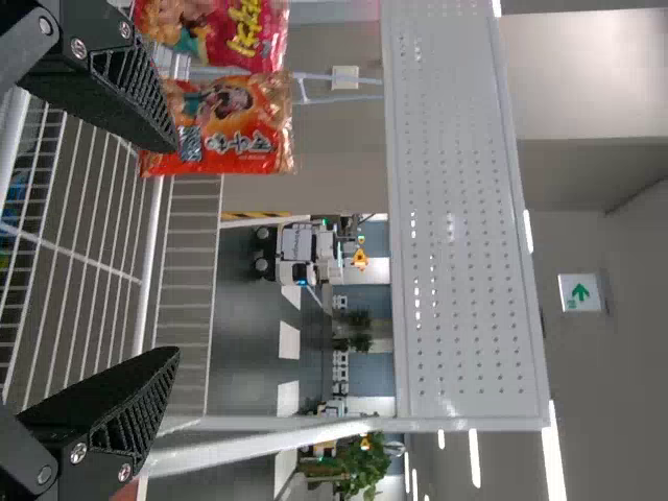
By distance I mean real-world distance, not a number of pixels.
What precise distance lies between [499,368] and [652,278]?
6.836 feet

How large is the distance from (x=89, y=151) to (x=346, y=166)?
1515 mm

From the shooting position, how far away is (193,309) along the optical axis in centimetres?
56.7

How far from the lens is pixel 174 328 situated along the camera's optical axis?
22.10 inches

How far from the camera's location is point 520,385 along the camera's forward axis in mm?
515

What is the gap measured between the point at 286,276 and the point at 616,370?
3.18 m

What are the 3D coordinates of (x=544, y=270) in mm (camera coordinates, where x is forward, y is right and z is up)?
(2474, 1242, -138)

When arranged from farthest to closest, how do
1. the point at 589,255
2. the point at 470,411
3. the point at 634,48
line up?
the point at 589,255
the point at 634,48
the point at 470,411

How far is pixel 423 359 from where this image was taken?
0.53 metres

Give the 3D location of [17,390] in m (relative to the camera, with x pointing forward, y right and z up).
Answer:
(0.360, -0.284, -0.127)

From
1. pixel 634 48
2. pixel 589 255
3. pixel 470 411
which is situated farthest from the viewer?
pixel 589 255

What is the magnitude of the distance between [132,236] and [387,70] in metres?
0.46

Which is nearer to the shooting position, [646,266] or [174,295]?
[174,295]

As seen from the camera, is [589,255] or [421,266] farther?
[589,255]

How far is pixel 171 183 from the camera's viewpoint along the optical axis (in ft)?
2.00

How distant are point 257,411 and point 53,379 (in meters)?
4.71

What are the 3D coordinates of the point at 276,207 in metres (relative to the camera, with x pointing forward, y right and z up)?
(2.406, -0.365, 0.239)

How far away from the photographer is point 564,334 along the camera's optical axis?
8.014 ft

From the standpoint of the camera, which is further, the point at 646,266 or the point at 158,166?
the point at 646,266

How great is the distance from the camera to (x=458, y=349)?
52.9 cm

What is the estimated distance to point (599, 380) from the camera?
245.6 cm

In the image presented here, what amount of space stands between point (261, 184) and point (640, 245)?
2.02 m

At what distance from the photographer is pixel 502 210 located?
1.909 feet
